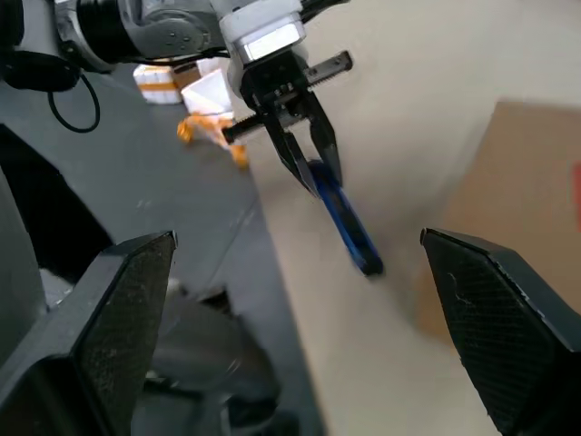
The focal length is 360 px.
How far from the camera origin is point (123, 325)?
0.07 meters

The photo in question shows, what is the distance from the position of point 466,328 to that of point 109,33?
300 millimetres

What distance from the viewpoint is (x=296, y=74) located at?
0.732ft

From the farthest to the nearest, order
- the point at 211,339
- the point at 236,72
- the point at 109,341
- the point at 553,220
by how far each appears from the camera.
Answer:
the point at 211,339
the point at 236,72
the point at 553,220
the point at 109,341

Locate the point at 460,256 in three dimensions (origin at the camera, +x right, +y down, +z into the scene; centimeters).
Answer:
(4.0, 1.0, 8.2)

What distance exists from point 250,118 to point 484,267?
0.25 m

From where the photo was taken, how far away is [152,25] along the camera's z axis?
261mm

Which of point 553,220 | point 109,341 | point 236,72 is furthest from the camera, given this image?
point 236,72

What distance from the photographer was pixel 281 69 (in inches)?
8.67

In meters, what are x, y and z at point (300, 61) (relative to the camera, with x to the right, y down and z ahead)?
(0.009, -0.096, 0.227)

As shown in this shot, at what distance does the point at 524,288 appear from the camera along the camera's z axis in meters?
0.07

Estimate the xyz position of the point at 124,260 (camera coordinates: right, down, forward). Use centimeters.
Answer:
(-3.3, 1.0, 7.3)

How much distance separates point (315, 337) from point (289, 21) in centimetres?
17.5

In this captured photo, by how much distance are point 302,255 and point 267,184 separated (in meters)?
0.08

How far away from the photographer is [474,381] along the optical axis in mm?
79

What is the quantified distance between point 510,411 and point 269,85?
0.20 m

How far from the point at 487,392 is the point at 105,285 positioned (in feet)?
0.26

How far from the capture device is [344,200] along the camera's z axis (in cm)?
23.0

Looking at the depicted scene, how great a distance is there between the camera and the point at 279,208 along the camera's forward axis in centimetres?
26.8

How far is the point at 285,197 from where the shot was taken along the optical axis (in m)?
0.27

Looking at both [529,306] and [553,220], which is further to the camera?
[553,220]

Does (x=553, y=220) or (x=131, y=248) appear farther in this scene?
(x=553, y=220)

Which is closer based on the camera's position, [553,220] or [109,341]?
[109,341]
